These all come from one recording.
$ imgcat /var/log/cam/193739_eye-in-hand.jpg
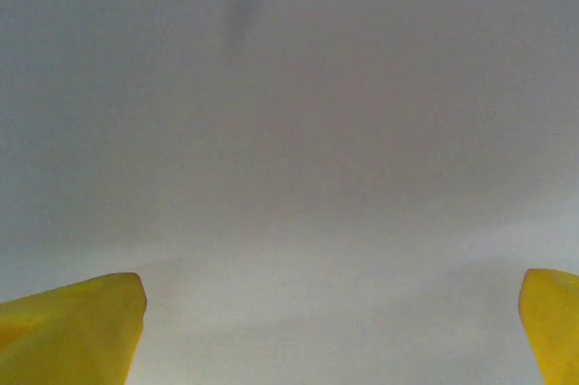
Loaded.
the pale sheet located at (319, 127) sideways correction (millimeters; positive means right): -3
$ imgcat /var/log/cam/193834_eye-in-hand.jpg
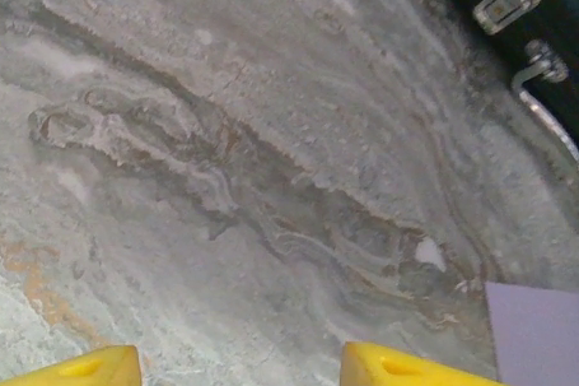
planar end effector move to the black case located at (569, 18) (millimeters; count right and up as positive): +224, +29
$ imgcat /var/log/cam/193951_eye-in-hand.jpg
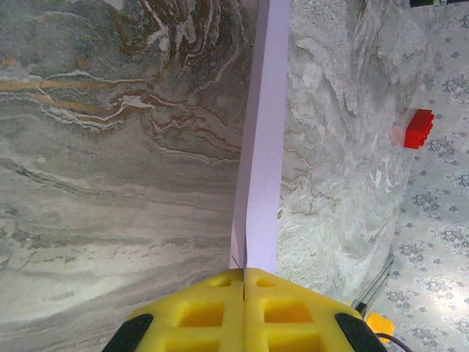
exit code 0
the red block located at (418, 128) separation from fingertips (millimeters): 429
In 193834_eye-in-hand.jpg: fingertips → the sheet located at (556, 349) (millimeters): 294
